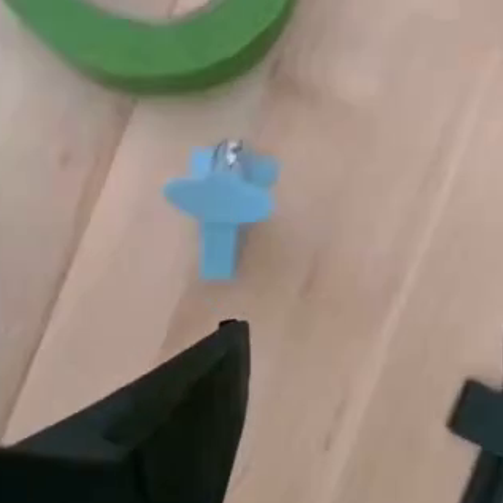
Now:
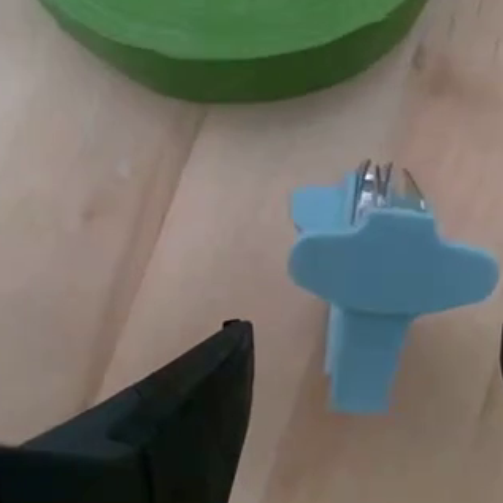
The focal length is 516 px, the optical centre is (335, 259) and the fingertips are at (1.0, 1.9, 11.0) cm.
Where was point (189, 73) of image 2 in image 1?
[122, 80]
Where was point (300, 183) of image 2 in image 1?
[197, 146]
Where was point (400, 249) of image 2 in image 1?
[224, 192]
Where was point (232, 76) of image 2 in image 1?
[148, 83]
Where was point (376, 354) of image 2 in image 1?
[223, 249]
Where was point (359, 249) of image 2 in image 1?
[203, 190]
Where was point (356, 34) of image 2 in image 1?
[216, 64]
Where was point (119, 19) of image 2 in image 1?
[79, 49]
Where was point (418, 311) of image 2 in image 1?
[237, 225]
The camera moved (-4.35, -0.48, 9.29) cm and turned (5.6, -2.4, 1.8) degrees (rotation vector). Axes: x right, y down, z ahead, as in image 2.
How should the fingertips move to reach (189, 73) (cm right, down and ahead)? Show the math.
Same point in image 1: (122, 80)
Lens distortion: small
With the camera's turn undone = (122, 80) rotated by (-5.6, 2.4, -1.8) degrees = (148, 143)
Shift in y = 143 − 73 = 70 px
Pixels from centre = 143 − 259 = -116 px
Depth = (focal length × move down − pixels from centre × move ahead) ÷ shift = (516 × (-0.48) − (-116) × 9.29) ÷ 70 = (-247.68 − (-1077.64)) ÷ 70 = 829.96 ÷ 70 = 11.9 cm
Right of the camera = (x − centre x) × depth ÷ focal length = (189 − 335) × 11.9 ÷ 516 = -3.4 cm
Down from the camera = (y − centre y) × depth ÷ focal length = (73 − 259) × 11.9 ÷ 516 = -4.3 cm
Offset = (right, down, depth) − fingertips = (-3.4, -4.3, 11.9) − (1.0, 1.9, 11.0) = (-4.4, -6.2, 0.9) cm
Between the fingers? no
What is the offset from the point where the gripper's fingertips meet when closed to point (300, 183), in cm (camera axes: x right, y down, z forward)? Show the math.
Same point in image 1: (197, 146)
Lens distortion: small
With the camera's turn undone = (197, 146) rotated by (-5.6, 2.4, -1.8) degrees = (219, 203)
Shift in x = 219 − 300 = -81 px
Pixels from centre = 219 − 335 = -116 px
Depth = (focal length × move right − pixels from centre × move ahead) ÷ shift = (516 × (-4.35) − (-116) × 9.29) ÷ (-81) = (-2244.6 − (-1077.64)) ÷ (-81) = -1166.96 ÷ (-81) = 14.4 cm
Right of the camera = (x − centre x) × depth ÷ focal length = (300 − 335) × 14.4 ÷ 516 = -1.0 cm
Down from the camera = (y − centre y) × depth ÷ focal length = (183 − 259) × 14.4 ÷ 516 = -2.1 cm
Offset = (right, down, depth) − fingertips = (-1.0, -2.1, 14.4) − (1.0, 1.9, 11.0) = (-2.0, -4.0, 3.4) cm
Between the fingers? no
